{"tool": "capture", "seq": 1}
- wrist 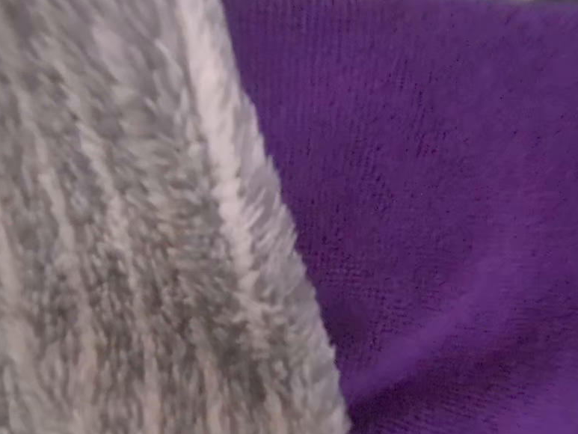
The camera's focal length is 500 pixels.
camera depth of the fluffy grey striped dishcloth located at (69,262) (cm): 9
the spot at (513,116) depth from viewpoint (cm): 10
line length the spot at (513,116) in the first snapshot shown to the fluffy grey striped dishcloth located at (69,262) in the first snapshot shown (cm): 9
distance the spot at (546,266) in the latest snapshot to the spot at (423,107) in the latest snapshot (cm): 4
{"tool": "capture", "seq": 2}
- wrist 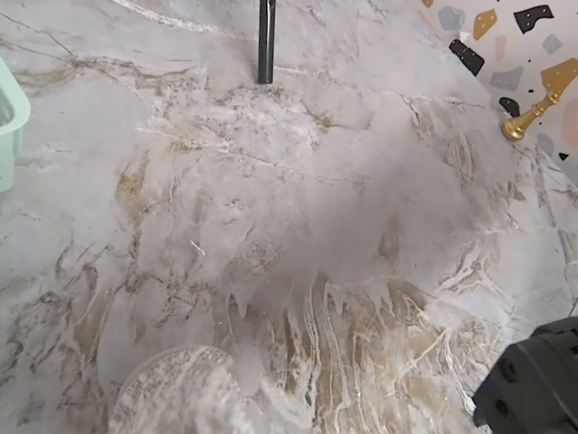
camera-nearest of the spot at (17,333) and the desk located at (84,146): spot at (17,333)
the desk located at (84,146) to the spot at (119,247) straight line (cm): 9
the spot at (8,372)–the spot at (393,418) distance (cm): 30
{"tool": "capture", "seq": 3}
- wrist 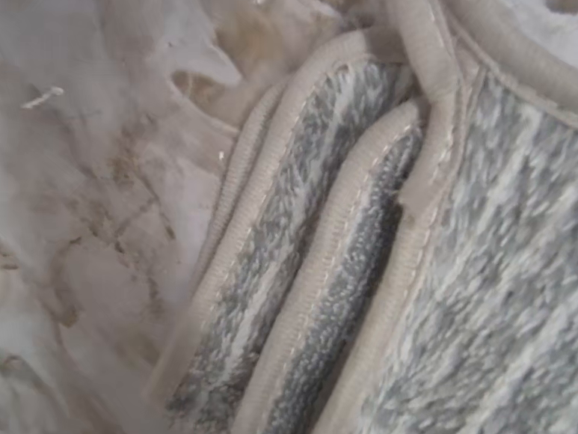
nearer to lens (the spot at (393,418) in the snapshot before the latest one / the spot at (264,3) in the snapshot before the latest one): spot at (393,418) in the snapshot before the latest one
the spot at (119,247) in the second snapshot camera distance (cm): 39
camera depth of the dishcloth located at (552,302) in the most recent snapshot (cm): 12
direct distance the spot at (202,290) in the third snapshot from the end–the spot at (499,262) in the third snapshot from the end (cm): 6
